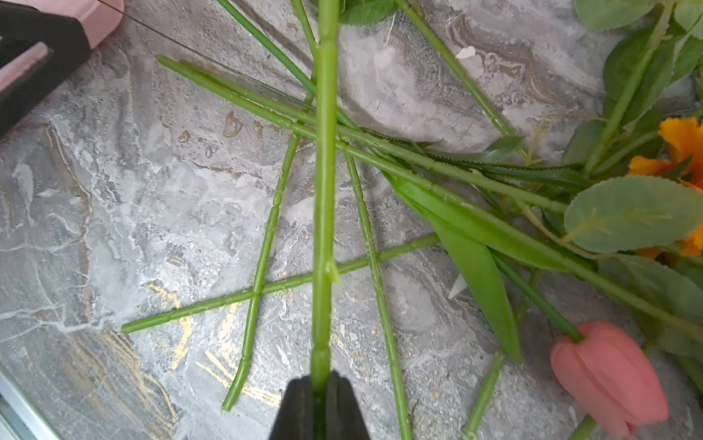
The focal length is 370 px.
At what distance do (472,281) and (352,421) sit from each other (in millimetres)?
139

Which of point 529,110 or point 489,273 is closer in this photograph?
point 489,273

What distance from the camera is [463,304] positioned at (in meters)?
0.221

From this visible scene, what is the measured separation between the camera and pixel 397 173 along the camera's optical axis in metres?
0.196

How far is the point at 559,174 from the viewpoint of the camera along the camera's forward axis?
0.196 m

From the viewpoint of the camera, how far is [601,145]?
0.198m

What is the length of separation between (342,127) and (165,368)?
174mm

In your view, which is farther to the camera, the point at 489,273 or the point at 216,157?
the point at 216,157

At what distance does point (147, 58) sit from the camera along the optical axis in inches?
9.47

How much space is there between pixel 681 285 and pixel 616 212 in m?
0.041

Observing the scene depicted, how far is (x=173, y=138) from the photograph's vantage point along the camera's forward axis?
0.772 ft

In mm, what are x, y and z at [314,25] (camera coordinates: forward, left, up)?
(237, 26, 123)

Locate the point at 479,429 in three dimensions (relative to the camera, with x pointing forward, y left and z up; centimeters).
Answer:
(21.6, -6.9, -10.5)

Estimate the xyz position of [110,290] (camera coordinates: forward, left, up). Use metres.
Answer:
(0.229, 0.157, -0.042)

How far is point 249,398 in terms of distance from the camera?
22.2cm

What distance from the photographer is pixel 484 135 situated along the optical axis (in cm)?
22.8

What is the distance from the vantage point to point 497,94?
0.753 ft

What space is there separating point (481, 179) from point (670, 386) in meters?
0.146

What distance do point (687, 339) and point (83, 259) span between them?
0.338 metres

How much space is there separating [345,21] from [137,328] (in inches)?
8.75

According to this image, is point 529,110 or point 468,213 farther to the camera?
point 529,110
